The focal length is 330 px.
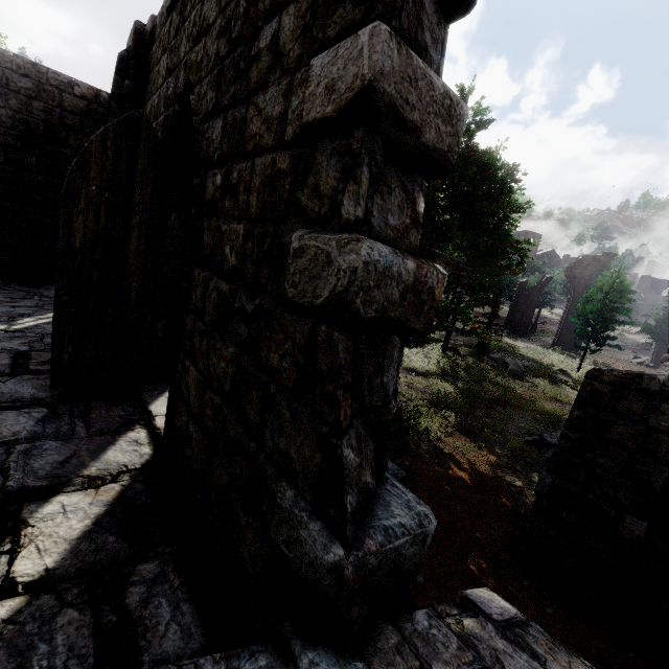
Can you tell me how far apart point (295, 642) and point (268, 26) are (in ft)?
12.2

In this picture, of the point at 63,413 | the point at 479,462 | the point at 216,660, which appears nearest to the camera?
the point at 216,660

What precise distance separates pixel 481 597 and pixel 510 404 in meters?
14.0

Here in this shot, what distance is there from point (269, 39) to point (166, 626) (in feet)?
13.4

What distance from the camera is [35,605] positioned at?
2145mm

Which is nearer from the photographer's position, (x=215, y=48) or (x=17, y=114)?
(x=215, y=48)

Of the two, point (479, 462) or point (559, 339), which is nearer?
point (479, 462)

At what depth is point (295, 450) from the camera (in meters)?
1.88

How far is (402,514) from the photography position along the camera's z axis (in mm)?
1871

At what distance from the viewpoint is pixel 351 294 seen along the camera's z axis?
62.8 inches

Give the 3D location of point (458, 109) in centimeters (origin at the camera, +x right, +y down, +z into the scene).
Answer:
(69, -126, 187)

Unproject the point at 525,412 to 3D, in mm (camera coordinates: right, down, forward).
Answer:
(7998, 3265, 14023)

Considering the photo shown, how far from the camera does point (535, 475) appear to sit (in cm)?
920

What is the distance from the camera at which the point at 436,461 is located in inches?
330

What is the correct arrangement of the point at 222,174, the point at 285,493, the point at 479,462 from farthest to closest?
the point at 479,462, the point at 222,174, the point at 285,493

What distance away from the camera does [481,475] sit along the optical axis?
849 cm

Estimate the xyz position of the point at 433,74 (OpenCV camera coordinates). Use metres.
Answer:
(0.50, -1.32, 1.70)

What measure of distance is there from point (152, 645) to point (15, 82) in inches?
525

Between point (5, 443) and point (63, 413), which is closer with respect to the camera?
point (5, 443)

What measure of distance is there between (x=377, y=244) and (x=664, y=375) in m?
5.65

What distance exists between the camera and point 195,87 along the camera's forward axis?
3.74 metres

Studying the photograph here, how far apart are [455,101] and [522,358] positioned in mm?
27288

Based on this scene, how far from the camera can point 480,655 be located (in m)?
1.71
